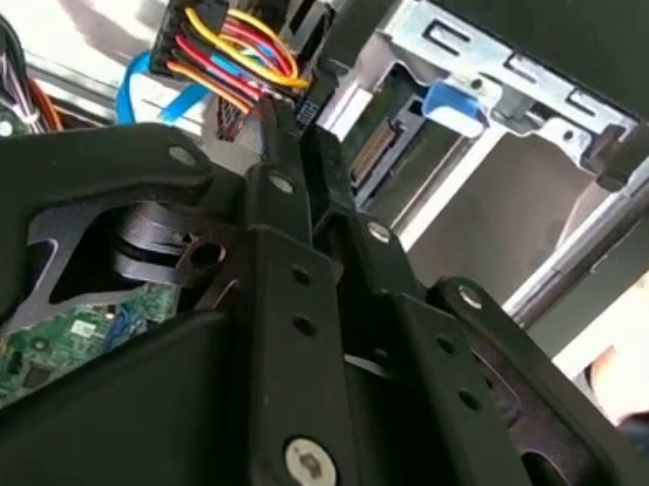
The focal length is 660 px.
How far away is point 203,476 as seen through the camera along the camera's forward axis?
0.069m

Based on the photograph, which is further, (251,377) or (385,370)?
(385,370)

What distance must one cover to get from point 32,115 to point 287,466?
0.222 m

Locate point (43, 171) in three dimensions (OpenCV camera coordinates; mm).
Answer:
(-40, -10, 89)

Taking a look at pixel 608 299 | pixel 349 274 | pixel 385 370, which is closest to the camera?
pixel 385 370

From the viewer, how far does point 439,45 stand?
16.0cm

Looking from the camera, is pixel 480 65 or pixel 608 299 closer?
pixel 480 65

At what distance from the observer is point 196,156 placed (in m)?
0.116

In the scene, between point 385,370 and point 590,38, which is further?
point 590,38

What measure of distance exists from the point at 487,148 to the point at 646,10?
5.5 cm

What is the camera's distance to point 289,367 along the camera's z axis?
79 mm

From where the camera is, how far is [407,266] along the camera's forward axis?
0.422ft

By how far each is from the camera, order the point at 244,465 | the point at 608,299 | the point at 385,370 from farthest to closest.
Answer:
1. the point at 608,299
2. the point at 385,370
3. the point at 244,465

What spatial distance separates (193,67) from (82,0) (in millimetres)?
143

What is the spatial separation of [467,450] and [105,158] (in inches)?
2.58

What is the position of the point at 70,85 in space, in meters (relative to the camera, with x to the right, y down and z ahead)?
(-0.127, -0.079, 0.313)

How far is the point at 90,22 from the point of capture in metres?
0.300

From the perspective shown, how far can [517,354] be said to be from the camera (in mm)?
118

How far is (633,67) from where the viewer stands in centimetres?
17.0

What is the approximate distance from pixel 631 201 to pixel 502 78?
64 mm

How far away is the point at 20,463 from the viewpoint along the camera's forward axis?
2.34 inches

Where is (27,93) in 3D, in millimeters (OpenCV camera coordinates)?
(-115, -58, 240)

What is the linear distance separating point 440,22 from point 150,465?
124mm
